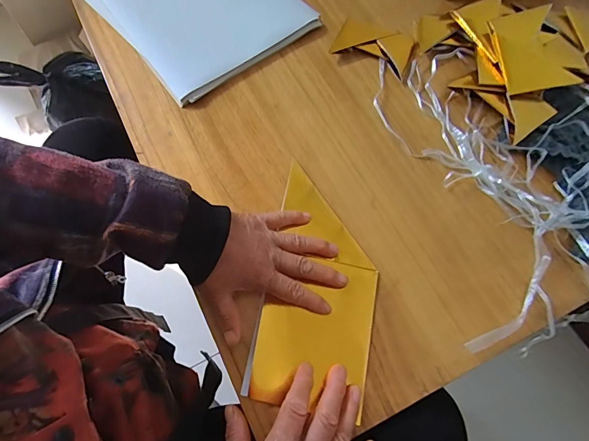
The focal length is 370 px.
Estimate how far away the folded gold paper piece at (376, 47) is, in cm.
48.1
